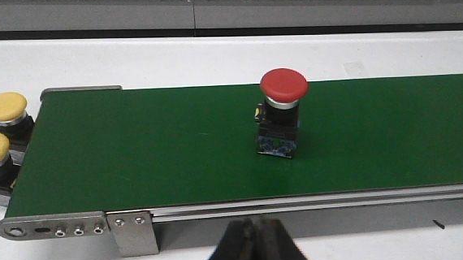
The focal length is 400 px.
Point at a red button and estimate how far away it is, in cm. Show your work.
Pixel: (284, 85)
Edges: (260, 85), (307, 85)
Span in pixels = 307 - 260 = 47 px
Actual span ≈ 3.8 cm
Distance = focal length * actual span / span in pixels = 400 * 3.8 / 47 = 32.3 cm
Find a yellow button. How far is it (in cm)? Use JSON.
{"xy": [8, 103], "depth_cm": 38.3}
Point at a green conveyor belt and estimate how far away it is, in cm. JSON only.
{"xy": [110, 150], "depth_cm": 35.8}
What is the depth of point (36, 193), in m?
0.32
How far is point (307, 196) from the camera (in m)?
0.34
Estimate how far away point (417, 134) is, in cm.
39.2
